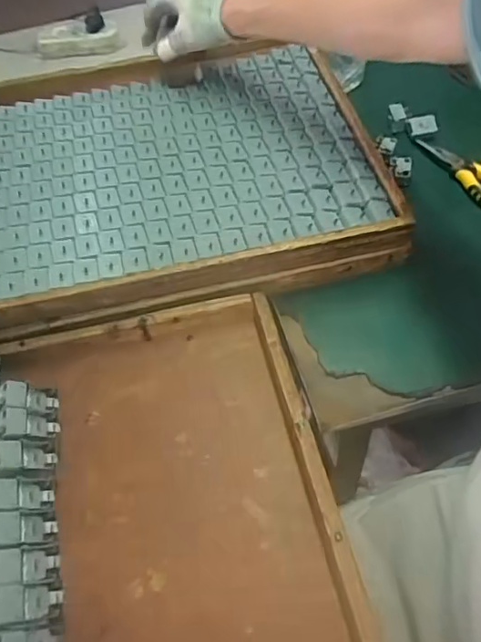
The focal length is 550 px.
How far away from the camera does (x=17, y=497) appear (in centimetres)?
40.1

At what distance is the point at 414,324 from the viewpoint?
1.744 ft

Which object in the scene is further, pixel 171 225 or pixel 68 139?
pixel 68 139

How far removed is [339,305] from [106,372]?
0.234 metres

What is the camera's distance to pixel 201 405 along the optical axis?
0.496 meters

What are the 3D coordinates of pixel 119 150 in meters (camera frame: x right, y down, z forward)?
(-0.133, -0.187, 0.596)

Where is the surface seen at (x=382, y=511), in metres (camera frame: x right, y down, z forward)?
(0.119, 0.161, 0.477)

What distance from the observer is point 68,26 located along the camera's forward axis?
0.819m

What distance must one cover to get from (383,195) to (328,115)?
0.452 ft

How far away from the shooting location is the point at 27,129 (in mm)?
629

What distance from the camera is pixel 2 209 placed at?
1.828ft

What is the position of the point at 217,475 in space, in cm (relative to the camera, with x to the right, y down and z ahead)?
(-2.0, 12.7, 45.7)

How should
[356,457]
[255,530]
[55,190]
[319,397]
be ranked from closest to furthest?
[255,530], [319,397], [55,190], [356,457]

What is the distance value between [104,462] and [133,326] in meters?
0.127

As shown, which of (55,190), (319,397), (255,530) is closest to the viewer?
(255,530)

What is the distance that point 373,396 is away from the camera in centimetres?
49.4

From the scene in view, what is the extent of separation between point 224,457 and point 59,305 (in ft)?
0.663

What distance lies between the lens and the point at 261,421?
18.96 inches

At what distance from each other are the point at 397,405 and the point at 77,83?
21.56 inches

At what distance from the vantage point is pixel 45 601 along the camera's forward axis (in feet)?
1.235

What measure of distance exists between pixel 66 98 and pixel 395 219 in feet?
1.409

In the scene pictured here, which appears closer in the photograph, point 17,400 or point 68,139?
point 17,400

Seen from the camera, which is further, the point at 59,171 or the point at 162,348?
the point at 59,171
